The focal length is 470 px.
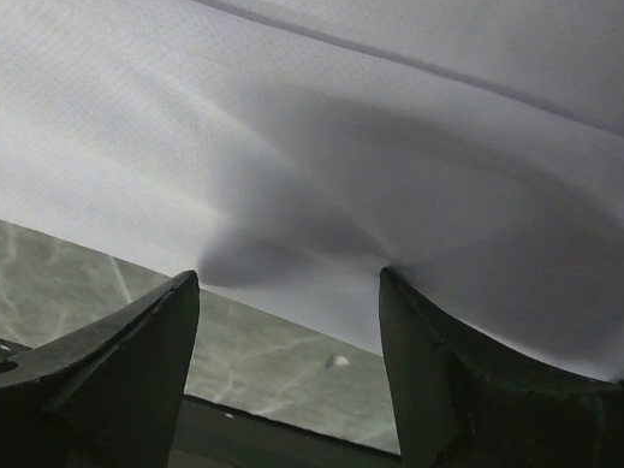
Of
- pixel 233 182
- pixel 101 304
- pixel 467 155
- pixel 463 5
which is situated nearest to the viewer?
pixel 463 5

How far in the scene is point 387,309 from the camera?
131mm

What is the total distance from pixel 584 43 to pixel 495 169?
0.032 meters

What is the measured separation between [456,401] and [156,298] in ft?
0.248

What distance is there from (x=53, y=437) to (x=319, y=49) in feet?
0.284

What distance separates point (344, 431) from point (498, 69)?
0.190 m

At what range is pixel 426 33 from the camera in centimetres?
9.6

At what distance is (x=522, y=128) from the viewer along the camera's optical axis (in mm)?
103

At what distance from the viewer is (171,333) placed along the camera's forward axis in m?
0.118

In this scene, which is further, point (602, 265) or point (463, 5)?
point (602, 265)

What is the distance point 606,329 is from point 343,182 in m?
0.092

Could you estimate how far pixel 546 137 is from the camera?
0.103m

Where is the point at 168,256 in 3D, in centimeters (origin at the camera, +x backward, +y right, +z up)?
(-16.4, -5.0, -0.8)

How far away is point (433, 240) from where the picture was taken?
0.133 metres

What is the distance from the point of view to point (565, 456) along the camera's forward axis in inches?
1.92

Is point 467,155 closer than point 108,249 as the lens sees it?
Yes

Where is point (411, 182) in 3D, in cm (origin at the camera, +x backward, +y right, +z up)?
(-12.2, 2.6, 1.3)

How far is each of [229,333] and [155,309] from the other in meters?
0.090

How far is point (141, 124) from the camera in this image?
127mm

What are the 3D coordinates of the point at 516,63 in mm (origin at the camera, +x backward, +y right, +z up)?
(-96, 42, 35)

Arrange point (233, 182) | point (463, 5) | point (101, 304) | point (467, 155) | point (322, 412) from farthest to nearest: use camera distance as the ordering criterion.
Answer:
point (322, 412), point (101, 304), point (233, 182), point (467, 155), point (463, 5)

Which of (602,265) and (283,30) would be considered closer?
(283,30)

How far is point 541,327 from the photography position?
147 mm
